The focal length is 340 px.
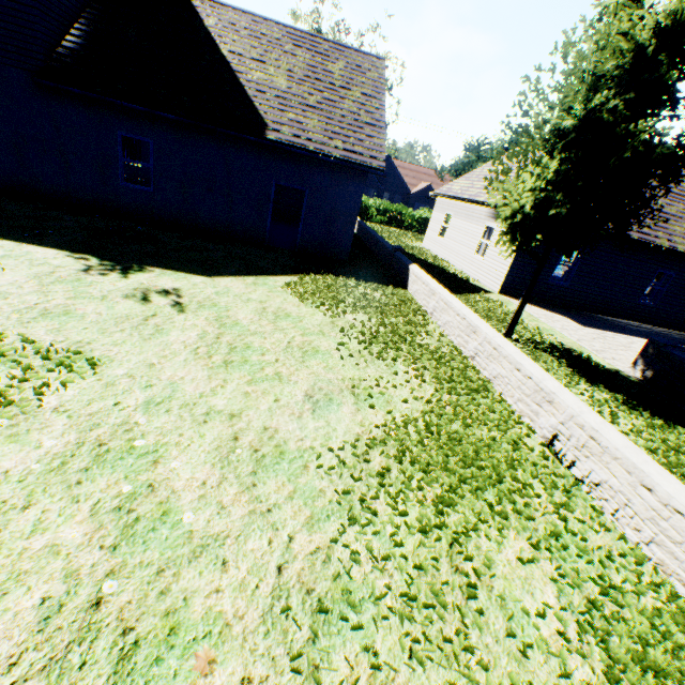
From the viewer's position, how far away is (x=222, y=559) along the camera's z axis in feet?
8.88

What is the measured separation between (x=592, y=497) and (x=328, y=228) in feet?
36.8

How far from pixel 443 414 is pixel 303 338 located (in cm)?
290

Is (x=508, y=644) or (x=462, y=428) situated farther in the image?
(x=462, y=428)

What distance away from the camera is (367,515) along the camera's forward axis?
3.38 meters

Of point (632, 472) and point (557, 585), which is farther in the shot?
point (632, 472)

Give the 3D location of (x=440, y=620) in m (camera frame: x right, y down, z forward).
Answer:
(0.77, 2.17, 2.68)

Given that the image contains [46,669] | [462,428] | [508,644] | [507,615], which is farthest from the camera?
[462,428]

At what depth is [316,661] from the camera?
228 cm

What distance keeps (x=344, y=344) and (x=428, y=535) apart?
12.7 ft

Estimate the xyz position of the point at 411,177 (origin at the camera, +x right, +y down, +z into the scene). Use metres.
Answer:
(11.58, -27.75, 57.47)

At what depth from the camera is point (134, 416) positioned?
12.5ft

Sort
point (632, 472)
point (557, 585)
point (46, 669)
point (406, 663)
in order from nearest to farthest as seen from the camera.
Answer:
point (46, 669)
point (406, 663)
point (557, 585)
point (632, 472)

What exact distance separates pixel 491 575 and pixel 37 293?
7546 millimetres

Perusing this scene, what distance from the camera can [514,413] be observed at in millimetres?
5785

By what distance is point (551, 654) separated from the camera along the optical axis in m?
2.64

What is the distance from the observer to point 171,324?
585 cm

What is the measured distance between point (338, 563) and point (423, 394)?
10.9ft

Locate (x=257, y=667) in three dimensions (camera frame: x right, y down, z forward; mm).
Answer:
(-542, 2069, 2182)

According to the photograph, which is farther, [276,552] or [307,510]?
[307,510]

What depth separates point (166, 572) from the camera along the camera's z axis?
2537 mm

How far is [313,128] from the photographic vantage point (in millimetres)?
11867

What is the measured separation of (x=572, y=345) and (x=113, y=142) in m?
15.7
